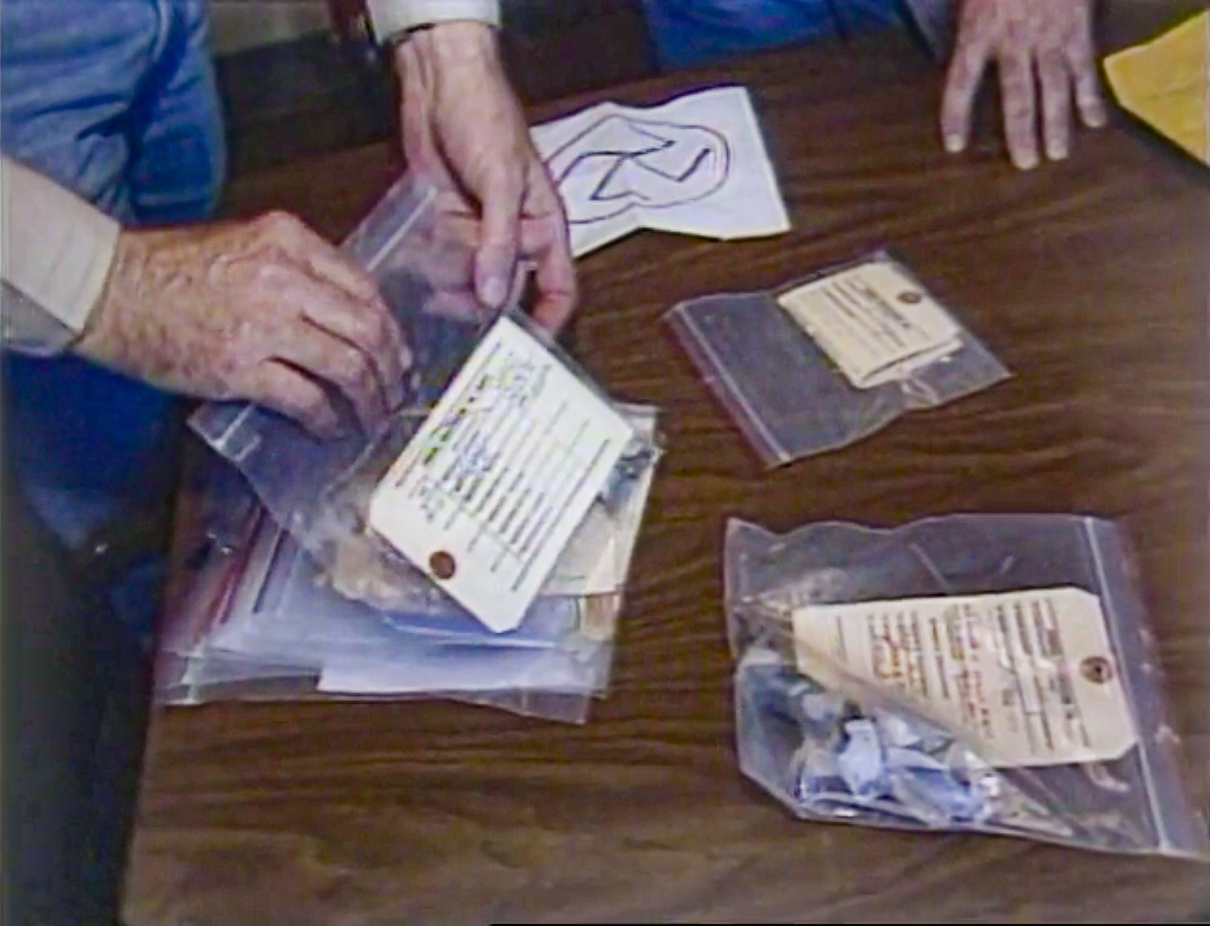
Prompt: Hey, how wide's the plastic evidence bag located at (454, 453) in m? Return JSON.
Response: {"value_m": 0.20}

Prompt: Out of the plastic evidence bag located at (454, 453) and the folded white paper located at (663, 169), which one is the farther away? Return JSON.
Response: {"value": "folded white paper"}

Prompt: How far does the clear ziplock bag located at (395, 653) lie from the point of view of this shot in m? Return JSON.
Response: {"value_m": 1.38}

